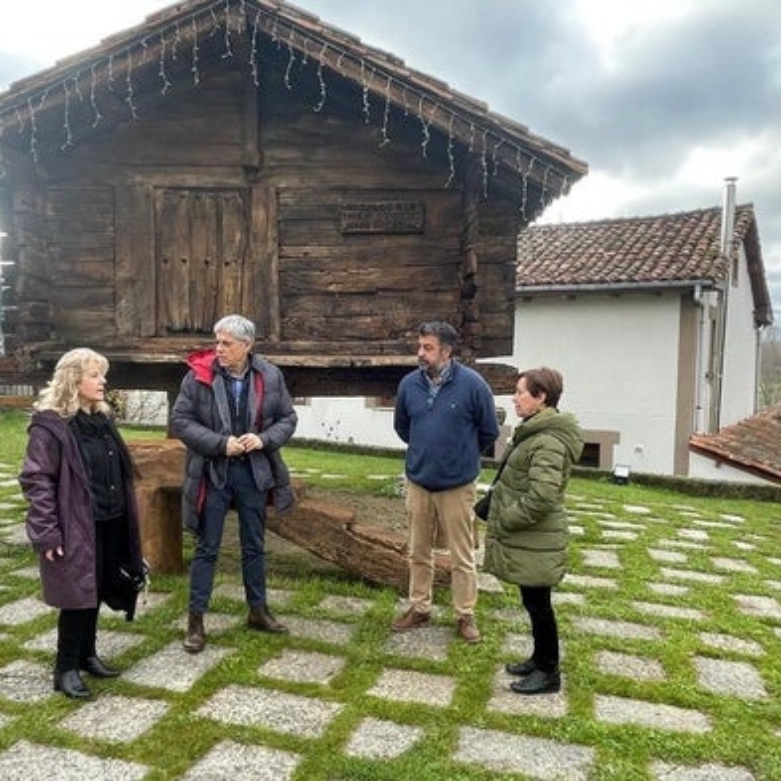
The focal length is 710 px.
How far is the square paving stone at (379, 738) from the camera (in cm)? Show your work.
Endpoints: (350, 735), (413, 746)
Real span ≈ 29.4 cm
Apparent span = sqrt((413 - 350)^2 + (746 - 735)^2) = 64 px
Depth = focal length * real span / apparent span = 710 * 29.4 / 64 = 326.2 cm
